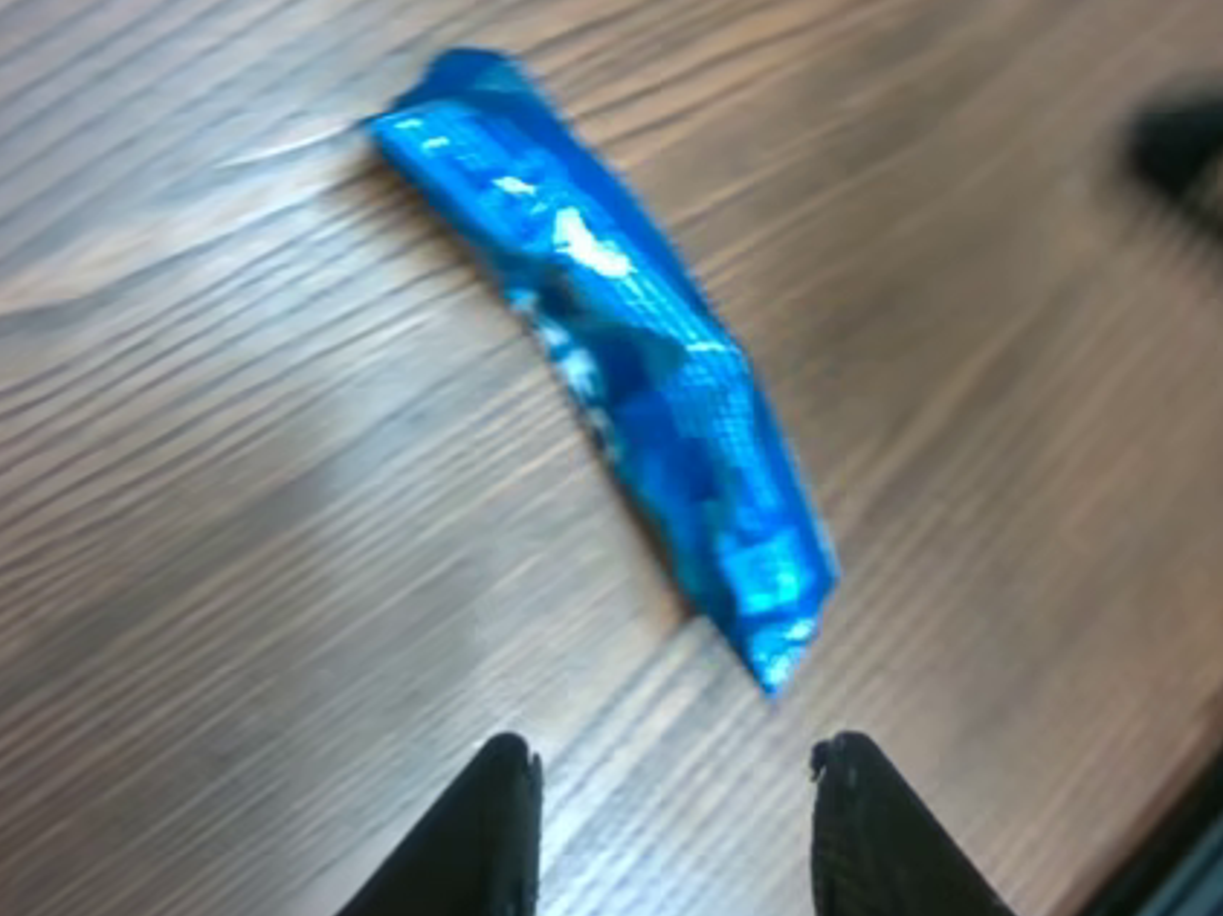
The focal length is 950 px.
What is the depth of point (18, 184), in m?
0.213
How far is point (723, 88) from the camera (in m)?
0.283
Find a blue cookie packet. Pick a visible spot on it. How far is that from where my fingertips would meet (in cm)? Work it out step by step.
Where the fingertips would meet: pixel (653, 784), depth ≈ 9.5 cm
Blue cookie packet: pixel (586, 271), depth ≈ 22.9 cm
Forward = object depth - fingertip depth = 22.9 - 9.5 = 13.4 cm
Right of the fingertips ≈ -1.8 cm
Down from the fingertips ≈ -7.7 cm
Straight-line distance = √(forward² + right² + down²) = √(13.4² + (-1.8)² + (-7.7)²) = 15.6 cm
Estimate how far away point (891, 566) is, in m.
0.315
